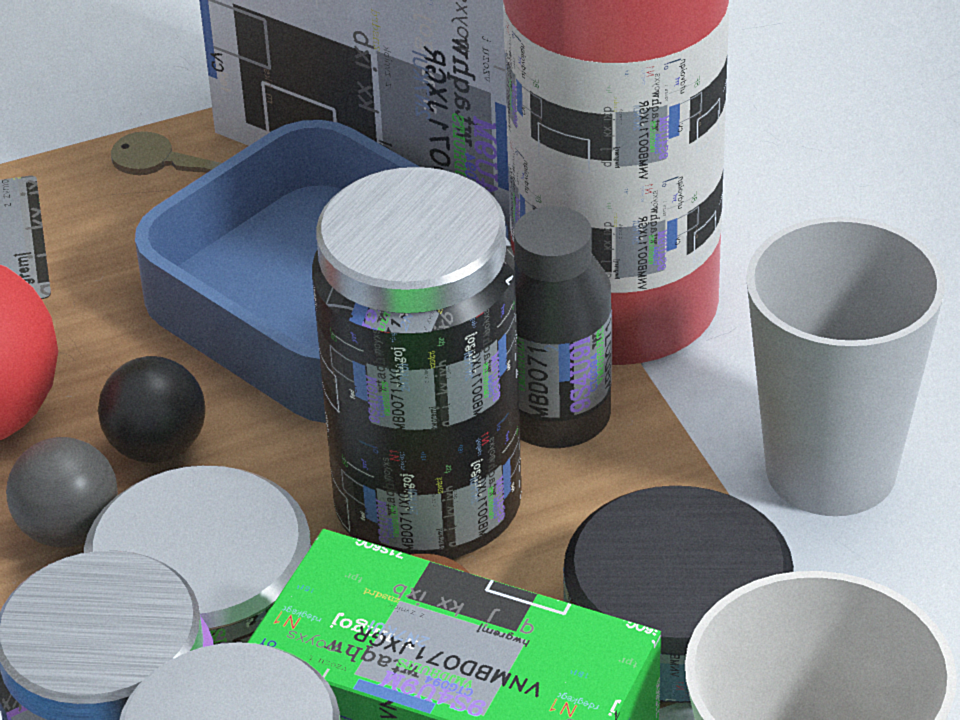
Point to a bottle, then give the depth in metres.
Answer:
(561,329), 1.076 metres

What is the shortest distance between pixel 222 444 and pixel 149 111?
9.13 inches

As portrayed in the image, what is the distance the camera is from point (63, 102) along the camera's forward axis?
1304mm

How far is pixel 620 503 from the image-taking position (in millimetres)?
1047

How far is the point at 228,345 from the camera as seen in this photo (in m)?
1.15

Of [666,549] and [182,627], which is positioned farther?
[666,549]

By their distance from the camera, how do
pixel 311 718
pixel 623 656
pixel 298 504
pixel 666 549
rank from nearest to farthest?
pixel 311 718, pixel 623 656, pixel 666 549, pixel 298 504

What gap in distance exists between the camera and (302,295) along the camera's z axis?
1.19 metres

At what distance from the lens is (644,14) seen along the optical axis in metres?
1.04

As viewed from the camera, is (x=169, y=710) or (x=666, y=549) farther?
(x=666, y=549)

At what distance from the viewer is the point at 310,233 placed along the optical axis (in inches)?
48.01

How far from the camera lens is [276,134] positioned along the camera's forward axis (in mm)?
1219

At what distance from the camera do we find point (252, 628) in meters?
1.02

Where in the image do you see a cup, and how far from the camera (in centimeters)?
[832, 385], 103.1 centimeters

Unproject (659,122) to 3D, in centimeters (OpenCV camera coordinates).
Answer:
(6.9, -9.2, 107.2)

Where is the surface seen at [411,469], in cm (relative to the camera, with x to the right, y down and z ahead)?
(-2.5, 4.1, 103.4)

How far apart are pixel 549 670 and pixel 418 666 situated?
4.4 cm

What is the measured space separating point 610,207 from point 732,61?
0.780ft

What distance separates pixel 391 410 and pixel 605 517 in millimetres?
93
